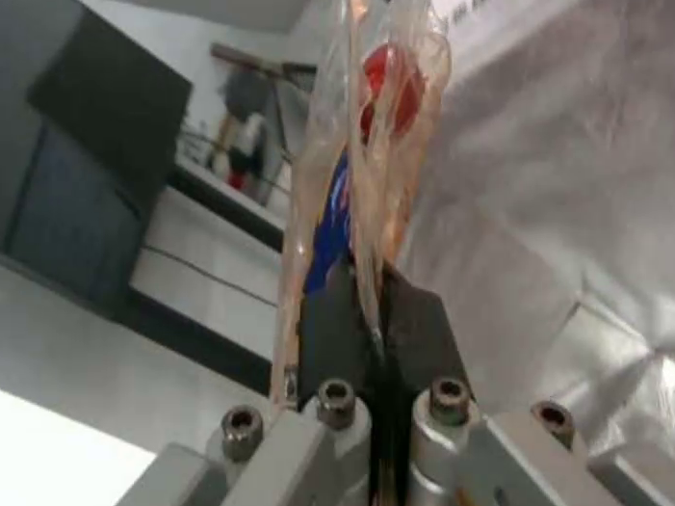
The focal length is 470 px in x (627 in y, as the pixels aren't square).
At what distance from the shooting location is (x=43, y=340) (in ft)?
2.54

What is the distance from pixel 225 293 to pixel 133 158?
33.4 cm

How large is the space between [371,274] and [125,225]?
0.80 meters

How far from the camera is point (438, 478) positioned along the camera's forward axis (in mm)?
94

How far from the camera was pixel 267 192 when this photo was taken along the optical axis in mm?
1933

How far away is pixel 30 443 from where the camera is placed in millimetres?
702

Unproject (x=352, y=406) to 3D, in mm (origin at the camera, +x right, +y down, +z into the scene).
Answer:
(3, 24, 97)

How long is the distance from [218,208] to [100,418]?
2.196ft

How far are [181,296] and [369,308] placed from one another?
100.6 centimetres

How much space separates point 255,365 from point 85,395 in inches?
11.80

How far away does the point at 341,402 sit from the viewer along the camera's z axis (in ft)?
0.32

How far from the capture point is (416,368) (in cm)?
10.7

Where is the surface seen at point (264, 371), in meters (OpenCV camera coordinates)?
(-0.142, 0.174, 0.903)

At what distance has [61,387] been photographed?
0.74 metres

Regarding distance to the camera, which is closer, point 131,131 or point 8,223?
point 8,223

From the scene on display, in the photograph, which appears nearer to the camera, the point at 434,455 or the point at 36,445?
the point at 434,455

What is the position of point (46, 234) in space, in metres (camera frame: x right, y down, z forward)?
(-0.443, -0.021, 0.698)

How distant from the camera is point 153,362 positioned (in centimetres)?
89.4

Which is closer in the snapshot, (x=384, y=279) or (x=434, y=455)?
(x=434, y=455)

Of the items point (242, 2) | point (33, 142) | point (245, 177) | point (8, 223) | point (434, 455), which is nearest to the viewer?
point (434, 455)

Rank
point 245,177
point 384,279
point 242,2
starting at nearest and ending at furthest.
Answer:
point 384,279 < point 242,2 < point 245,177

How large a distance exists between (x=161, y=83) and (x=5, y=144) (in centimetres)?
57.7

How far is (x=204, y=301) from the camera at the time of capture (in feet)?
3.62
